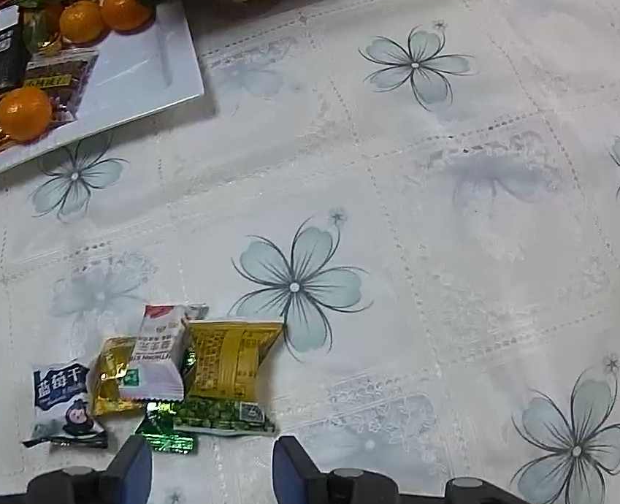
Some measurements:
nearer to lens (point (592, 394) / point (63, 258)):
point (592, 394)
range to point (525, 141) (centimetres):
33.5
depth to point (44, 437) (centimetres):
27.1
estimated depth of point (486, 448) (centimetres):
26.4
